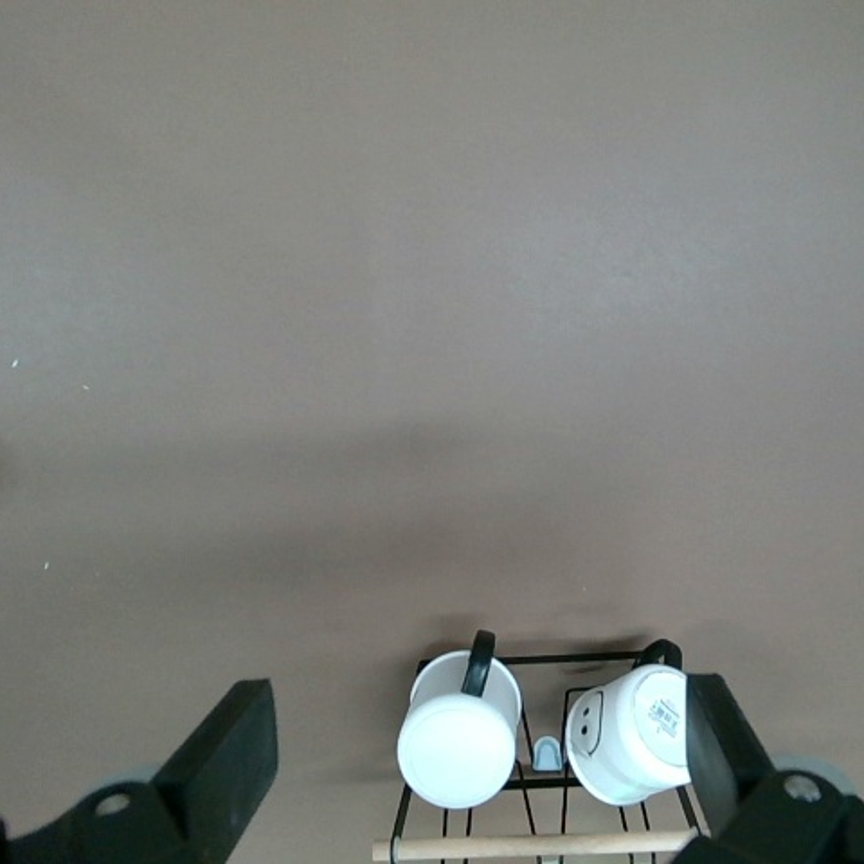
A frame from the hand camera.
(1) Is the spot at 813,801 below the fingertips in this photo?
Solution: Yes.
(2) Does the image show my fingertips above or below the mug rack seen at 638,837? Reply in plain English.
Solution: The fingertips appear above the mug rack seen at 638,837 in the image.
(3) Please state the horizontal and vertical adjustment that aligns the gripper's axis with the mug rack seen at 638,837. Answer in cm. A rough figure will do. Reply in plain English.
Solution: To line the gripper up with the mug rack seen at 638,837 in its own frame, it should move 9 cm right and 28 cm down.
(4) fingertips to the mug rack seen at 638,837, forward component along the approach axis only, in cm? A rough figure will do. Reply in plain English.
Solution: 32 cm or so.
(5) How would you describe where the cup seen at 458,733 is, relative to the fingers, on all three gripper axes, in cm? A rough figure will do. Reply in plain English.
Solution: It's 4 cm left, 20 cm down and 32 cm forward.
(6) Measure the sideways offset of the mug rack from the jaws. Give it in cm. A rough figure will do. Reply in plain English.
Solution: That's 9 cm right.
